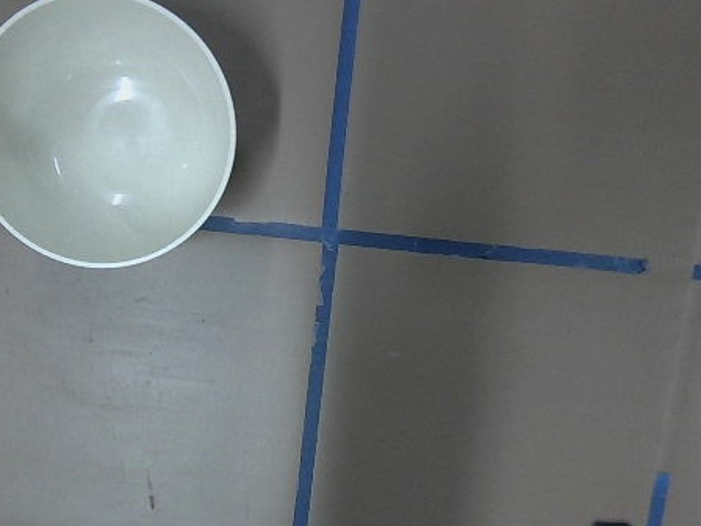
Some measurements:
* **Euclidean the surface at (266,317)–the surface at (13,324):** 16.8cm
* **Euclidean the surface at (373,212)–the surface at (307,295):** 6.9cm
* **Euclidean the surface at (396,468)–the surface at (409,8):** 29.8cm
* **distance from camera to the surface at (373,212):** 46.9cm
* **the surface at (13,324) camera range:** 46.6cm
